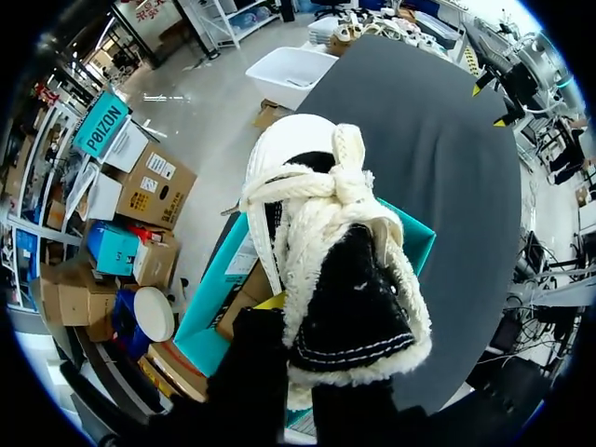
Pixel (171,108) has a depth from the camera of 176 cm.
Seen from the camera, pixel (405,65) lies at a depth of 44 cm.
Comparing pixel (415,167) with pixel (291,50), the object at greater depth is pixel (291,50).
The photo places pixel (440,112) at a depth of 38 cm.
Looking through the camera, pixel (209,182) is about 135 cm away.
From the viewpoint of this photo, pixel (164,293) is 116 cm away.
